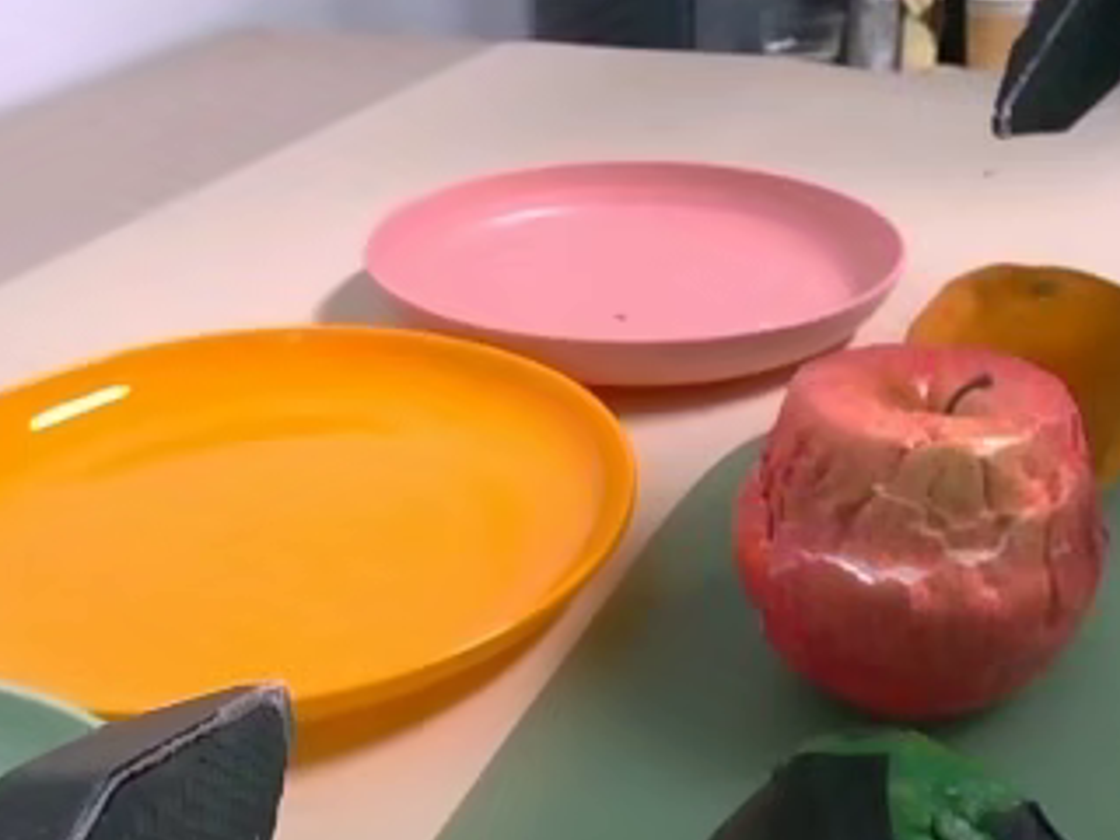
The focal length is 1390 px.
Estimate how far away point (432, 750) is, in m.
0.29
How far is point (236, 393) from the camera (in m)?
0.42
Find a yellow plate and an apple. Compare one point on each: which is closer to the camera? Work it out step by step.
Yellow plate: at (334, 512), depth ≈ 37.4 cm
Apple: at (922, 530), depth ≈ 26.2 cm
Comparison: 26.2 < 37.4
Answer: apple
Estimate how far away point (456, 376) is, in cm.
41.7
